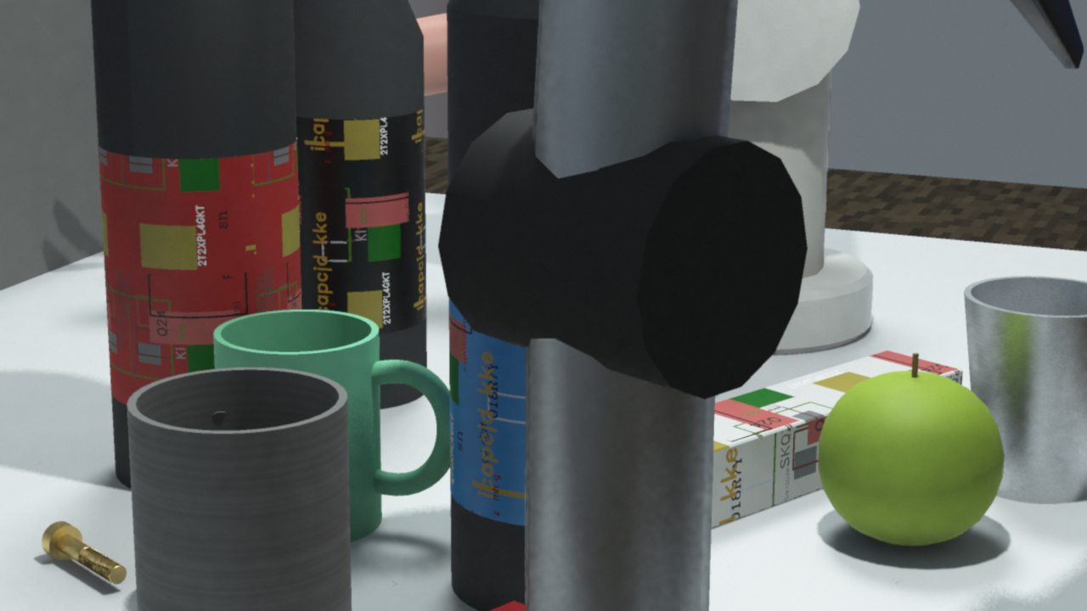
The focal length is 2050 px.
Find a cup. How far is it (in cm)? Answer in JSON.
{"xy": [1033, 380], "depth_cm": 89.8}
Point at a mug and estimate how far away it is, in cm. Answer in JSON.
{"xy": [240, 491], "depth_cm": 69.6}
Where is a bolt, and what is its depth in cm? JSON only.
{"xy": [72, 546], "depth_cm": 83.7}
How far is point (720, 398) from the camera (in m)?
1.07
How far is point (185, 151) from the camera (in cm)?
87.8
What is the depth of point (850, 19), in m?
1.10
